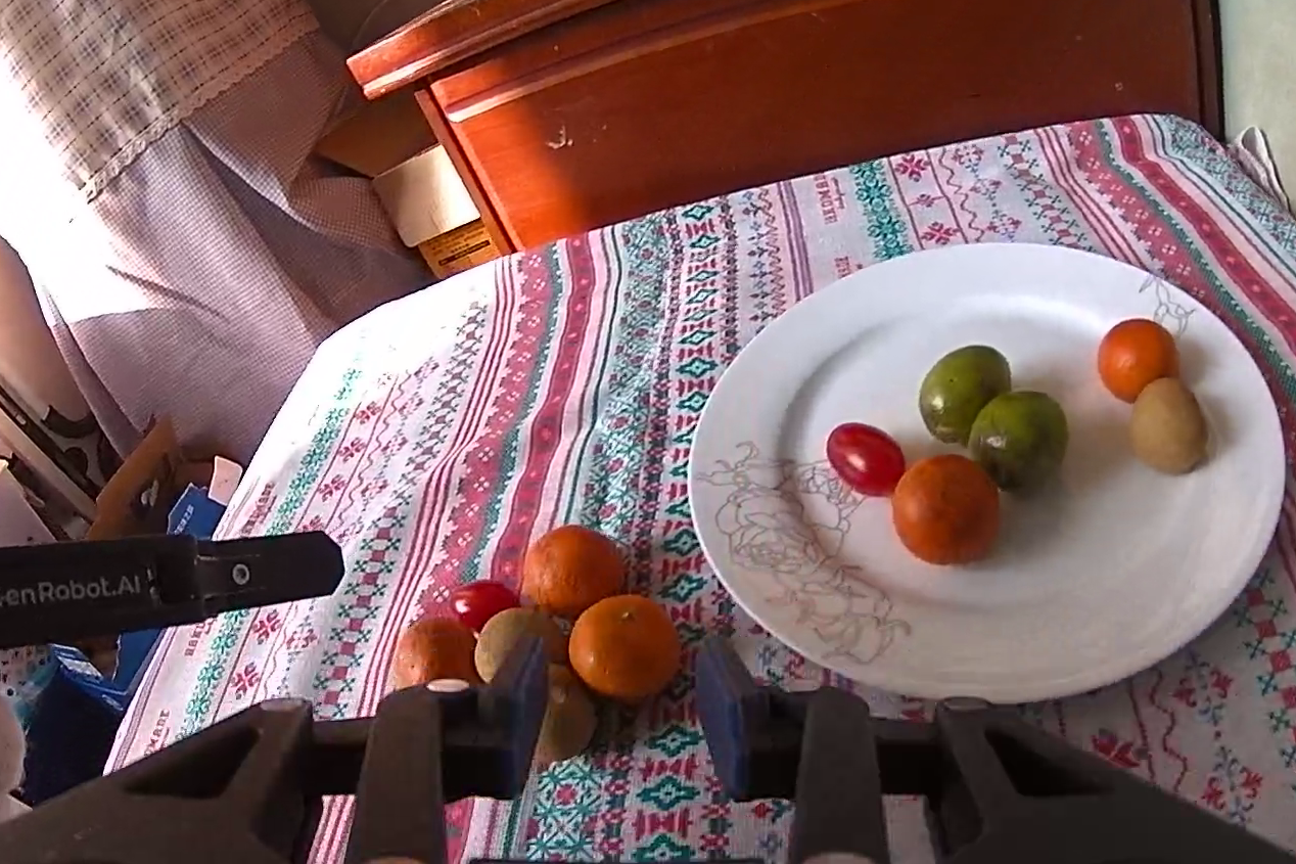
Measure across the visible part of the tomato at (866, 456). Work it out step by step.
Actual size ≈ 2.0 cm
Endpoints: (842, 481), (888, 435)
Apparent size = √((888 - 842)² + (481 - 435)²) = 65 px
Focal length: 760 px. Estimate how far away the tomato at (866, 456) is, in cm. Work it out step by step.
Distance from the camera = focal length · actual size / apparent size = 760 · 2.0 / 65 = 23.4 cm
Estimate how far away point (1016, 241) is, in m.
0.29
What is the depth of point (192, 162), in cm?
48.9
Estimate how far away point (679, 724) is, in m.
0.21
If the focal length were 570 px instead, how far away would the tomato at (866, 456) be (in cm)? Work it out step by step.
Distance from the camera = focal length · actual size / apparent size = 570 · 2.0 / 65 = 17.5 cm
